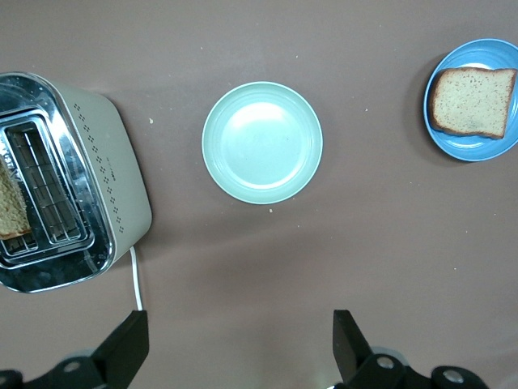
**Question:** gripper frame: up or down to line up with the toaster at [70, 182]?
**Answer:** up

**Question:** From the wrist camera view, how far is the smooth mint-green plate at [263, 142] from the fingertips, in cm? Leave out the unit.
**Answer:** 40

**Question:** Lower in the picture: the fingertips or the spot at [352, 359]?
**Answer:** the spot at [352, 359]

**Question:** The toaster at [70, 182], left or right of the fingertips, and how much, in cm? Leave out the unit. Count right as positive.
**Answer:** -21

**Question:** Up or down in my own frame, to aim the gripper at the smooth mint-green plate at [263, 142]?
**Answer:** up

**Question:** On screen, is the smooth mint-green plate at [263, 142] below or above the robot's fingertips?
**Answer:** above

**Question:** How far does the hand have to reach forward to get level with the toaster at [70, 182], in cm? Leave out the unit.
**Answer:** 20

